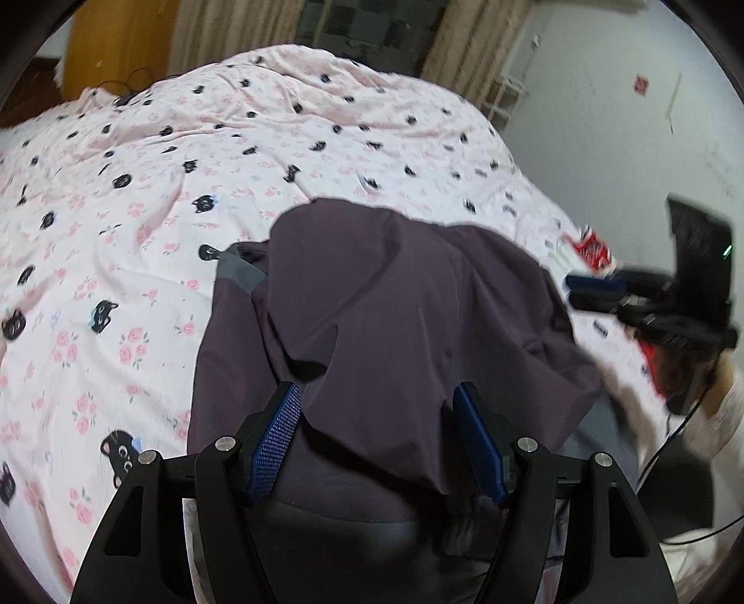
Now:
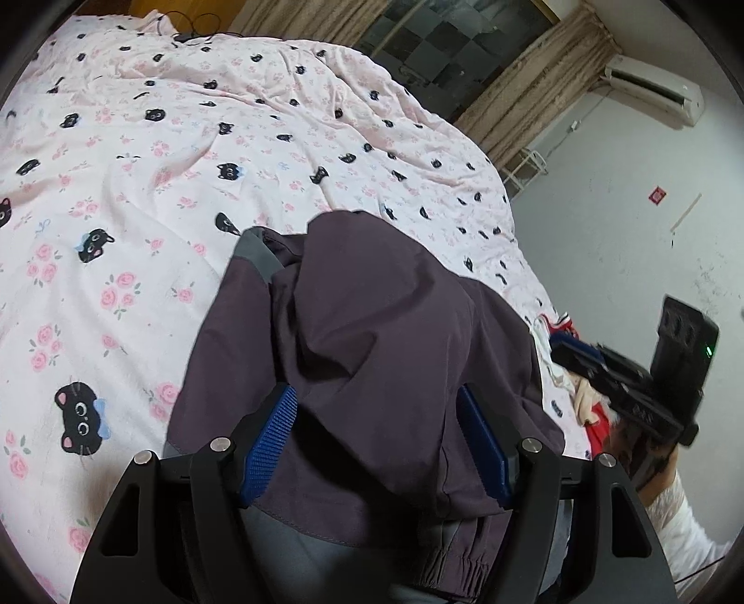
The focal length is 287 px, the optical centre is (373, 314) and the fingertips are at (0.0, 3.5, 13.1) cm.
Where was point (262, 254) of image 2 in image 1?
[240, 269]
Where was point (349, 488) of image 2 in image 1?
[359, 471]
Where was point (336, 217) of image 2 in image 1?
[296, 215]
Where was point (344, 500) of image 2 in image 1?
[359, 482]
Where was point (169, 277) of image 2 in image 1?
[171, 318]
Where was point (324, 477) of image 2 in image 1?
[335, 464]
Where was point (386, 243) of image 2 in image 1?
[348, 223]
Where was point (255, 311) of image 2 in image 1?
[243, 324]
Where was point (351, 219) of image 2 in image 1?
[310, 212]
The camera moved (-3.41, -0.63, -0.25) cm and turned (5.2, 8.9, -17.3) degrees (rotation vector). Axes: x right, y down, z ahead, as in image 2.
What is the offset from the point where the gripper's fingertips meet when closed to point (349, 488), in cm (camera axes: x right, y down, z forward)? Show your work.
Same point in image 1: (359, 471)
Lens distortion: noticeable, but triangulation still works here
With the camera's turn undone = (359, 471) rotated by (-5.2, -8.9, 17.3) degrees = (257, 493)
Disparity in x = 257 - 349 = -92 px
Pixels from centre = 257 - 373 = -116 px
Depth = (focal length * move right - pixels from centre * move ahead) / disparity = (287 * (-3.41) - (-116) * (-0.25)) / (-92) = (-978.67 - 29) / (-92) = -1007.67 / (-92) = 11.0 cm
Right of the camera: about -1.0 cm
Down from the camera: about 7.7 cm
Offset = (right, down, depth) - fingertips = (-1.0, 7.7, 11.0) - (0.0, 3.5, 13.1) = (-1.0, 4.2, -2.1) cm
Would closing now pinch that exact spot? no
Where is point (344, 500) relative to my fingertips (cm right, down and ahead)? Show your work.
Same point in image 1: (359, 482)
Lens distortion: noticeable, but triangulation still works here
With the camera's turn undone = (359, 482) rotated by (-5.2, -8.9, 17.3) degrees = (253, 505)
Disparity in x = 253 - 344 = -91 px
Pixels from centre = 253 - 373 = -120 px
Depth = (focal length * move right - pixels from centre * move ahead) / disparity = (287 * (-3.41) - (-120) * (-0.25)) / (-91) = (-978.67 - 30) / (-91) = -1008.67 / (-91) = 11.1 cm
Right of the camera: about -1.3 cm
Down from the camera: about 8.6 cm
Offset = (right, down, depth) - fingertips = (-1.3, 8.6, 11.1) - (0.0, 3.5, 13.1) = (-1.3, 5.1, -2.0) cm
Would closing now pinch that exact spot? no
